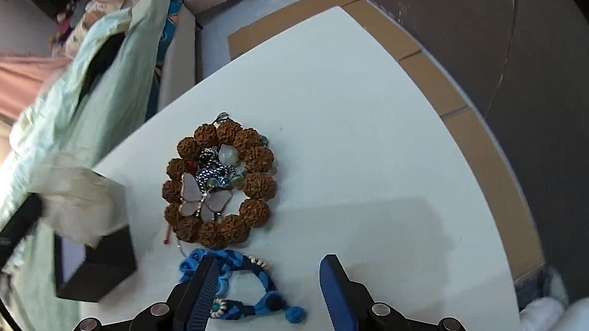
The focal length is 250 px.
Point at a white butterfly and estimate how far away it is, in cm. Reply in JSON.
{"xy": [211, 202], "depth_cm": 18.2}
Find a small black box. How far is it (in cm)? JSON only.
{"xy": [88, 273], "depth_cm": 18.4}
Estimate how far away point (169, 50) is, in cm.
79.2
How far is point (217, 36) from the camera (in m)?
1.170
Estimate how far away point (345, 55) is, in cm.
17.3
